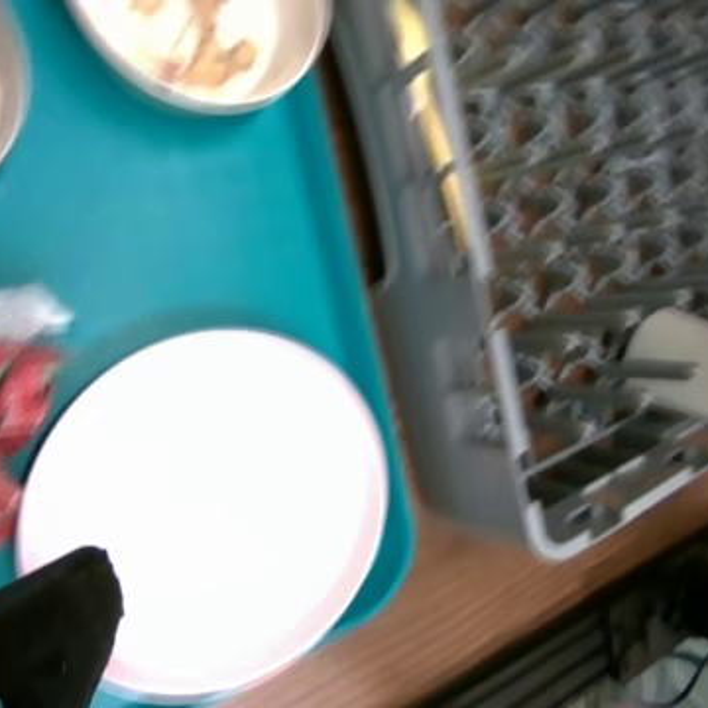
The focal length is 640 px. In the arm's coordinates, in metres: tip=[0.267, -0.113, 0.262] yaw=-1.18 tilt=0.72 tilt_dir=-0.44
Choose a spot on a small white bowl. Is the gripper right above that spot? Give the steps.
Small white bowl: pixel (292, 46)
Going straight down, the gripper lands at: (132, 421)
Offset right in the picture ≈ 0.071 m
Offset up in the picture ≈ 0.197 m
Picture right, in the arm's axes = (cos(yaw), sin(yaw)) = (cos(-1.18), sin(-1.18)) = (0.381, -0.925)
Picture up, in the arm's axes = (-sin(yaw), cos(yaw)) = (0.925, 0.381)
Move = offset right · picture right + offset up · picture up = 0.071 · (0.381, -0.925) + 0.197 · (0.925, 0.381) = (0.209, 0.009) m
New position = tip + move = (0.267, -0.113) + (0.209, 0.009) = (0.476, -0.104) m
Length of the move = √(0.209² + 0.009²) = 0.209 m
Lined up (within 0.02 m)? 0.209 ≥ 0.02, so no
